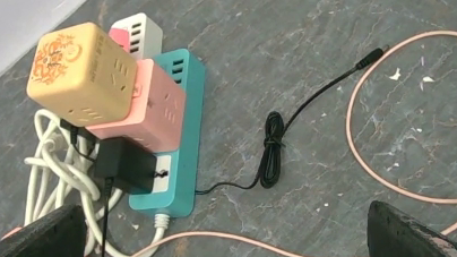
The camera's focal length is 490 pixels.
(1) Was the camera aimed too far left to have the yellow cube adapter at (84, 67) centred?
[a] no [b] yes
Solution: [a]
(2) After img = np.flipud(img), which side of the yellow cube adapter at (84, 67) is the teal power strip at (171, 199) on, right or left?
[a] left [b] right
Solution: [b]
